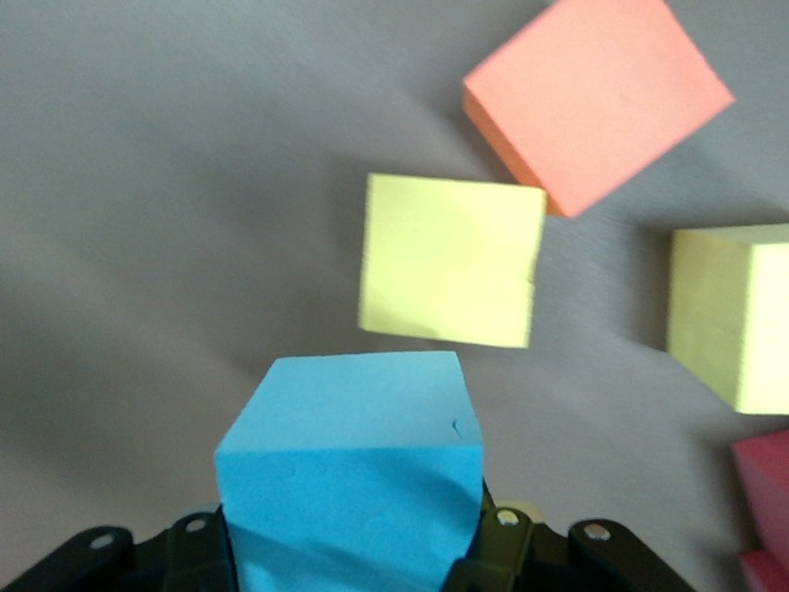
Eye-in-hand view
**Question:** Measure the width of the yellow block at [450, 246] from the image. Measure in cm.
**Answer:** Close to 6.2 centimeters.

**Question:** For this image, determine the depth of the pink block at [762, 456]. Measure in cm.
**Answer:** Looks like 21.4 centimeters.

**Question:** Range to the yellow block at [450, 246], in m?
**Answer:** It's 0.171 meters away.

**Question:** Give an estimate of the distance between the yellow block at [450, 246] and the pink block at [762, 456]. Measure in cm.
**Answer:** I get 17.8 centimeters.

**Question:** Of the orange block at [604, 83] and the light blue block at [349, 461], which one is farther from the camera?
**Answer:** the orange block

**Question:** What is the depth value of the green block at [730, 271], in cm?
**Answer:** Around 17.2 centimeters.

